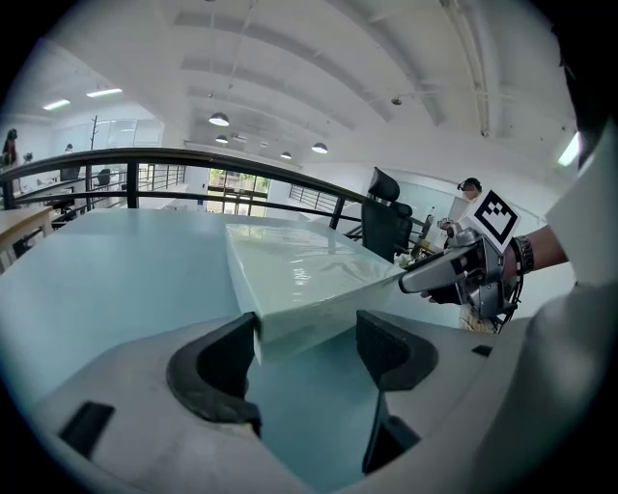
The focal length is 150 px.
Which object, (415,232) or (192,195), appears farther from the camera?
(415,232)

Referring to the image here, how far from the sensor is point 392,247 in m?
0.985

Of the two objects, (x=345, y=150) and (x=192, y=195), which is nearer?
(x=192, y=195)

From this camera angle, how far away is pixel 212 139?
5.026 metres

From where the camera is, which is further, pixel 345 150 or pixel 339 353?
pixel 345 150

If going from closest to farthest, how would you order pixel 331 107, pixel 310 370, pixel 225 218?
pixel 310 370 → pixel 225 218 → pixel 331 107

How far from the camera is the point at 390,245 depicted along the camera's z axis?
95.8 centimetres

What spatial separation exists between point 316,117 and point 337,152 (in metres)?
1.656

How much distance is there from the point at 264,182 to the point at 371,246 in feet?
25.954

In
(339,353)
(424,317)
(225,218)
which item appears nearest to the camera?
(339,353)

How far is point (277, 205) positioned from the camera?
95.6cm

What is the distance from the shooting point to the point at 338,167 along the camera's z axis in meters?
5.454

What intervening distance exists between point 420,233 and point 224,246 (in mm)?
3679

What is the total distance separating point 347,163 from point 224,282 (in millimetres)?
5928

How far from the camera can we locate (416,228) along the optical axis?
2922mm

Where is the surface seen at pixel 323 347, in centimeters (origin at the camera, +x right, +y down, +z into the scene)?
(2.4, 15.1, 17.7)

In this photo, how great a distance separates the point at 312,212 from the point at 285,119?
5.578 m

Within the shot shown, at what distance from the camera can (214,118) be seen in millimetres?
2464

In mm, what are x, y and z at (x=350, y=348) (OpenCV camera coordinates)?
(66, 160, 182)

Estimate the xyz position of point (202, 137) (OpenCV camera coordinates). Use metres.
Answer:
(-4.505, -4.540, 4.698)

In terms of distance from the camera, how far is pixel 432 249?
152.3cm

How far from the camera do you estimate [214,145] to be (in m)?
5.283

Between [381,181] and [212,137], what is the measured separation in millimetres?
7477
